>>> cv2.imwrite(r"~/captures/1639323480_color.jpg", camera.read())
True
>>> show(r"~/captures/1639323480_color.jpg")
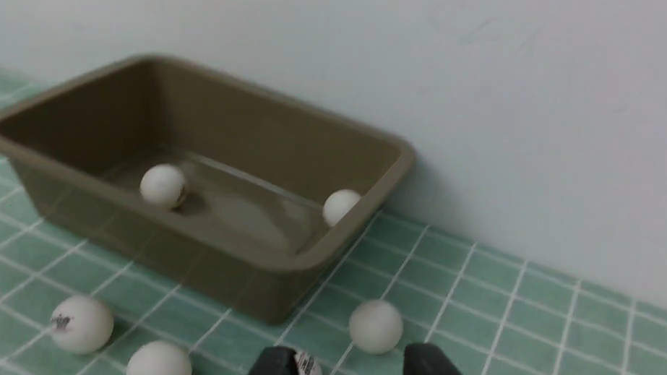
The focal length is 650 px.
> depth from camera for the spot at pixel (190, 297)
0.510 m
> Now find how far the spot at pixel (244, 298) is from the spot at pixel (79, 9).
0.405 m
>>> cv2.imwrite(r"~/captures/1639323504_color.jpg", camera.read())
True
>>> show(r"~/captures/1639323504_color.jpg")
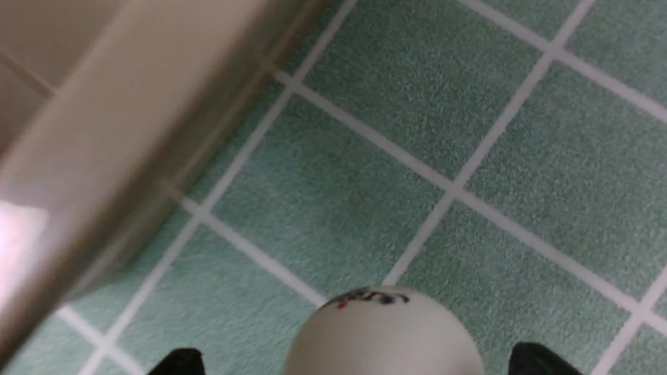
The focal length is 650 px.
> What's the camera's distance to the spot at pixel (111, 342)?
0.160 m
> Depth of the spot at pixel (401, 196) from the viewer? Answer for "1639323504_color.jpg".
0.155 m
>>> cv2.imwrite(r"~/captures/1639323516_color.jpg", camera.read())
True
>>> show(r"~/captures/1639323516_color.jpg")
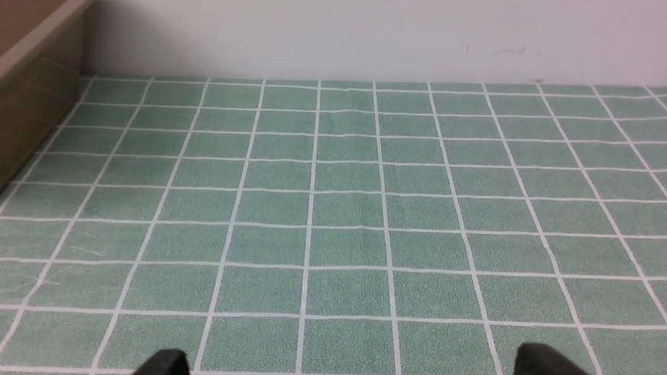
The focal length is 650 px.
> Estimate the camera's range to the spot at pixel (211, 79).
0.583 m
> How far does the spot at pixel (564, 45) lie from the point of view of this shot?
0.568 m
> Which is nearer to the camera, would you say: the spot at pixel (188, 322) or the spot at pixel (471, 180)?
the spot at pixel (188, 322)
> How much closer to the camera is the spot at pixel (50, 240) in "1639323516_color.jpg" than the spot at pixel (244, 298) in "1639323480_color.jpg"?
0.098 m
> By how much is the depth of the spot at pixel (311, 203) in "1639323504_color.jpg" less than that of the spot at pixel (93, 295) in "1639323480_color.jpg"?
0.340 m
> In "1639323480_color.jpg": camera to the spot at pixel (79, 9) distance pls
0.708 m
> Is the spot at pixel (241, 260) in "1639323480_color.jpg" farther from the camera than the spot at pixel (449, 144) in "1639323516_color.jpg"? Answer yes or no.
no
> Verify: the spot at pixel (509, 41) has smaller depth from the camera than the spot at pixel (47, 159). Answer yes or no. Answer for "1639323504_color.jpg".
no
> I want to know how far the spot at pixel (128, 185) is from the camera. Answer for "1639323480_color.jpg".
0.635 m
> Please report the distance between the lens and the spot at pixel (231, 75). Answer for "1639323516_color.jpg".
0.587 m
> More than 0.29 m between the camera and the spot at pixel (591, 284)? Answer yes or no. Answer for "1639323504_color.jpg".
no
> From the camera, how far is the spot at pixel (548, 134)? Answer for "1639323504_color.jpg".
0.152 m
